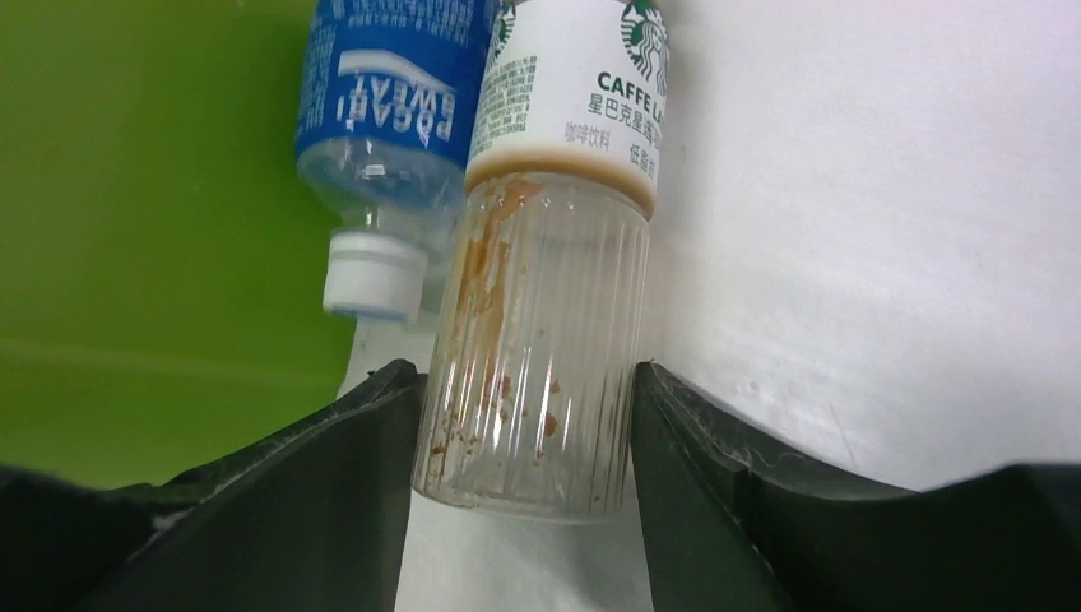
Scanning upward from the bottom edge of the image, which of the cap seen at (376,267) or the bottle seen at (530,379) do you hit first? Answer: the bottle
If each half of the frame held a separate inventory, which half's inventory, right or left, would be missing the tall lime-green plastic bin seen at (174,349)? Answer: right
